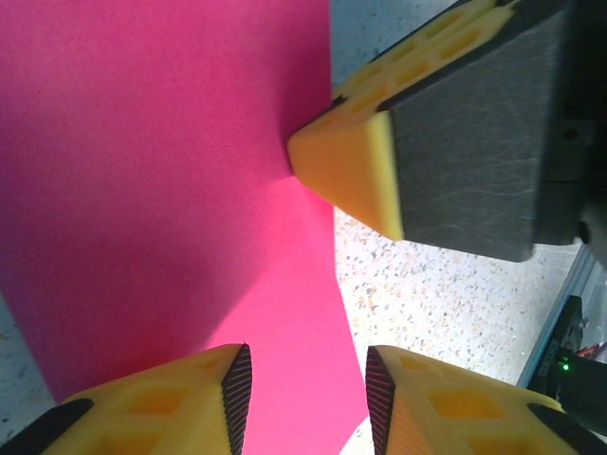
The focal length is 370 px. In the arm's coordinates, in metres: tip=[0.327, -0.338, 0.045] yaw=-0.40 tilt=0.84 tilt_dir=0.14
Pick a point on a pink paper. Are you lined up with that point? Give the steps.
Pink paper: at (163, 237)
Where the gripper would land if lowered straight down: (237, 328)
Gap right in the picture ≈ -0.023 m
Gap up in the picture ≈ 0.031 m
Picture right, in the arm's axes = (cos(yaw), sin(yaw)) = (cos(-0.40), sin(-0.40)) = (0.921, -0.389)
Picture up, in the arm's axes = (-sin(yaw), cos(yaw)) = (0.389, 0.921)
Move = gap right × picture right + gap up × picture up = -0.023 × (0.921, -0.389) + 0.031 × (0.389, 0.921) = (-0.009, 0.037) m
New position = tip + move = (0.327, -0.338) + (-0.009, 0.037) = (0.318, -0.301) m
Length of the move = √((-0.009)² + 0.037²) = 0.038 m
Lined up (within 0.02 m)? 0.038 ≥ 0.02, so no
